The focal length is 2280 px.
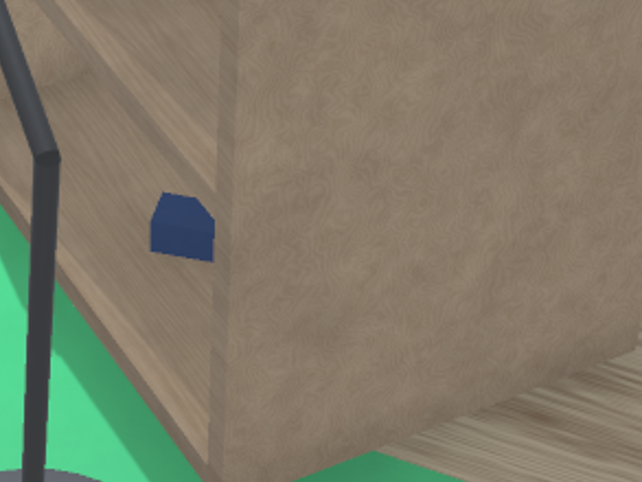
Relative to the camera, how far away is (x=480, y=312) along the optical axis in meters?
1.334

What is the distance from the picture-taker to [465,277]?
130.6cm

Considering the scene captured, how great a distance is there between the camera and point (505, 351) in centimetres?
136.9

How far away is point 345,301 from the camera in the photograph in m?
1.264

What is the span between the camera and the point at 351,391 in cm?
131.5

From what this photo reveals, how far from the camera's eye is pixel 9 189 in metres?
1.500

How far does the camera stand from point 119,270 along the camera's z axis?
1.445 m

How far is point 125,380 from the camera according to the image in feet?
4.581
